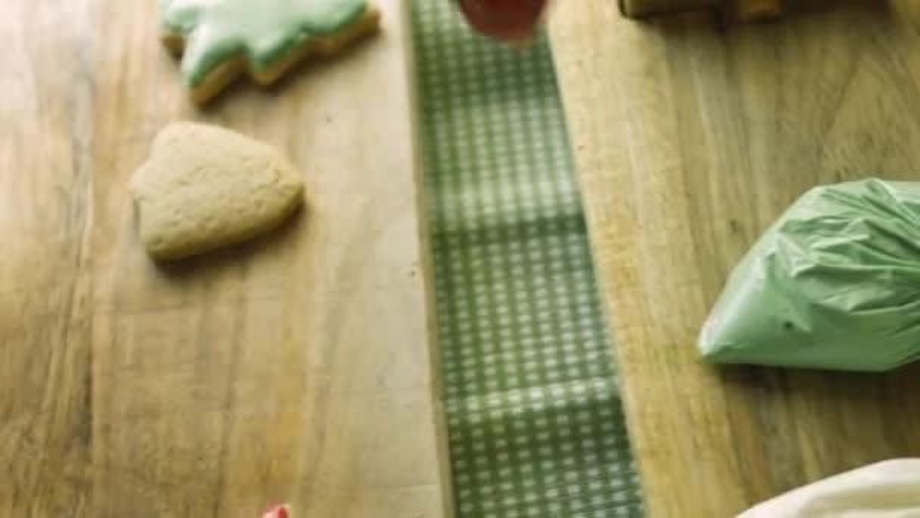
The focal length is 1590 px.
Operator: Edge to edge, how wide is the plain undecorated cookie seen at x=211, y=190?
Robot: 6.2 centimeters.
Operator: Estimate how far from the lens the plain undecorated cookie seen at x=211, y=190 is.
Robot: 59.6 centimeters.
